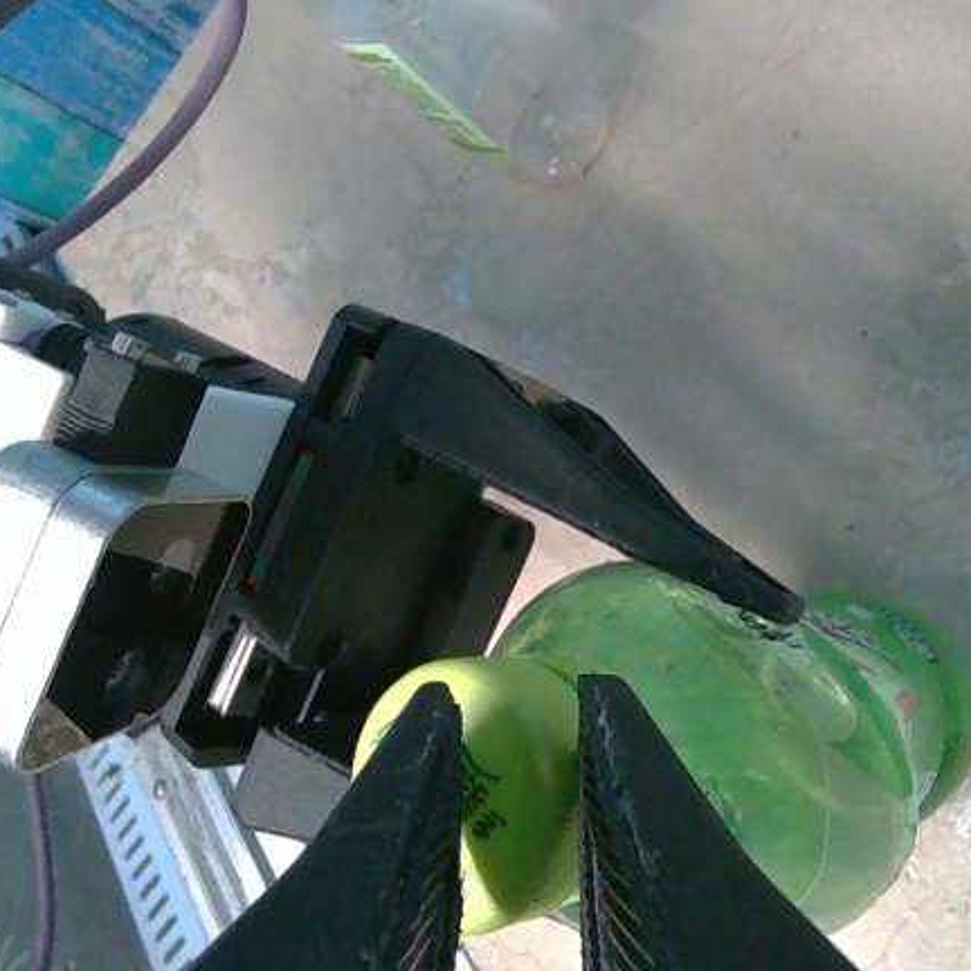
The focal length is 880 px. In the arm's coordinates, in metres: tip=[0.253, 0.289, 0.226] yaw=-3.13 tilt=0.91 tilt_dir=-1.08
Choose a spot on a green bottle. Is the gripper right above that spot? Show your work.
Green bottle: pixel (819, 729)
Spot straight below the gripper: (528, 726)
Gap right in the image ≈ 0.014 m
Gap up in the image ≈ -0.003 m
Image right, in the arm's axes = (cos(yaw), sin(yaw)) = (cos(-3.13), sin(-3.13)) = (-1.000, -0.012)
Image up, in the arm's axes = (-sin(yaw), cos(yaw)) = (0.012, -1.000)
Move = gap right × image right + gap up × image up = 0.014 × (-1.000, -0.012) + (-0.003) × (0.012, -1.000) = (-0.014, 0.003) m
Goal = tip + move = (0.253, 0.289) + (-0.014, 0.003) = (0.239, 0.292) m
Distance to move = √((-0.014)² + 0.003²) = 0.014 m
Lined up (within 0.02 m)? 0.014 < 0.02, so yes
